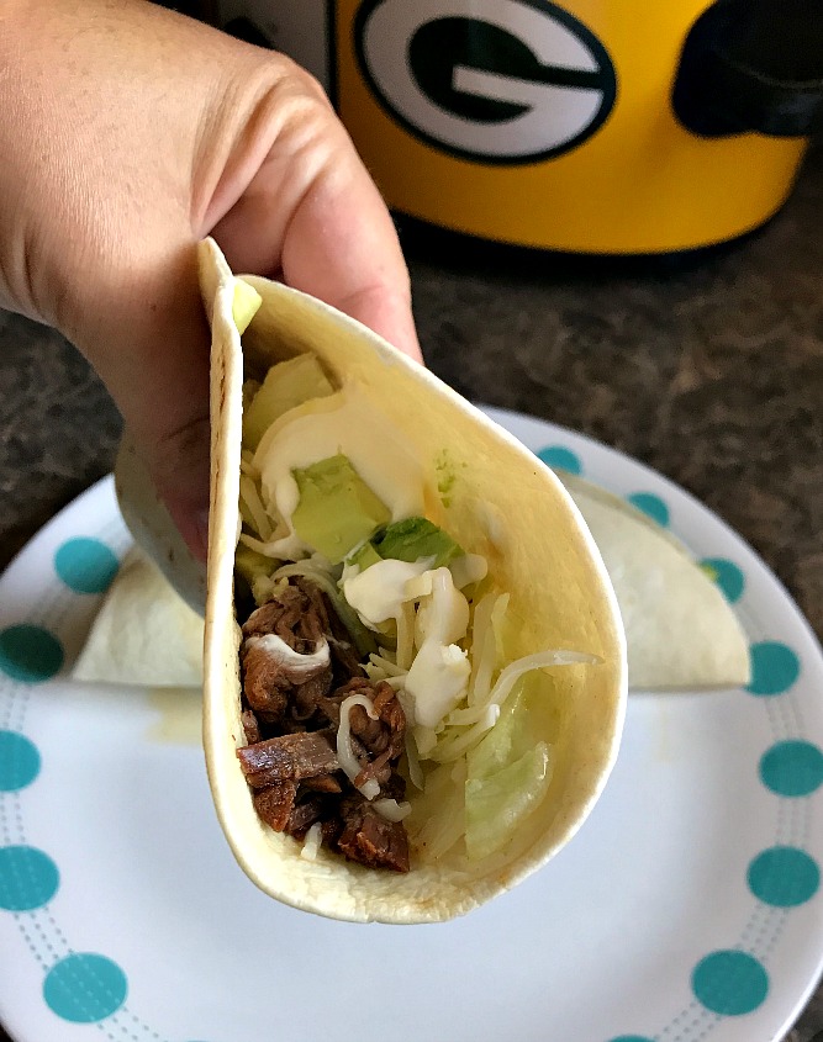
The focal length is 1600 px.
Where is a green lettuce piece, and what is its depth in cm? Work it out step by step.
Location: (505, 800)
Edge pixels: (467, 851), (548, 746)
Apparent size = √((548 − 467)² + (851 − 746)²) = 133 px
Real size ≈ 2.0 cm
Depth = focal length × real size / apparent size = 1600 × 2.0 / 133 = 24.1 cm
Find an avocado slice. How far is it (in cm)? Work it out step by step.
Location: (336, 508)
Edge pixels: (320, 460), (351, 550)
Apparent size = √((351 − 320)² + (550 − 460)²) = 95 px
Real size ≈ 1.5 cm
Depth = focal length × real size / apparent size = 1600 × 1.5 / 95 = 25.3 cm
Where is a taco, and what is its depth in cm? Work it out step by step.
Location: (388, 625)
Edge pixels: (210, 241), (462, 911)
Apparent size = √((462 − 210)² + (911 − 241)²) = 716 px
Real size ≈ 10.9 cm
Depth = focal length × real size / apparent size = 1600 × 10.9 / 716 = 24.4 cm
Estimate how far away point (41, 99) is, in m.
0.25
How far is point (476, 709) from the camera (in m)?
0.24
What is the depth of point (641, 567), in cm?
32.6
